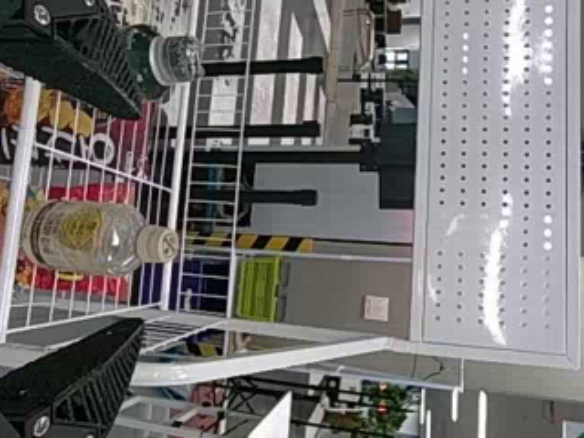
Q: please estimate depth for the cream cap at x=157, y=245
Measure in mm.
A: 322 millimeters
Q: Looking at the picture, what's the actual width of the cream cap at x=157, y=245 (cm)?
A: 3.2 centimeters
